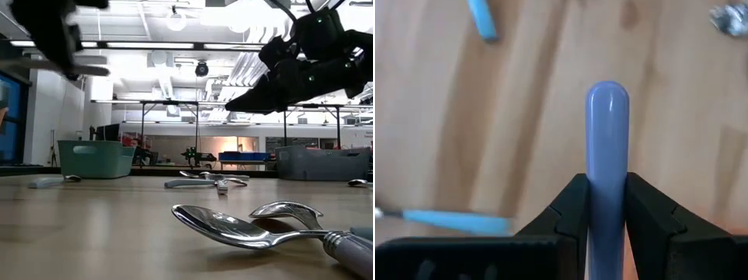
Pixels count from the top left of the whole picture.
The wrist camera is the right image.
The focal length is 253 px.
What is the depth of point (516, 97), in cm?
23.7
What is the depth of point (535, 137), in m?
0.236
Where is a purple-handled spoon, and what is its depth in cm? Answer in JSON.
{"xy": [606, 132], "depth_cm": 9.4}
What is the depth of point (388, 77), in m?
0.226
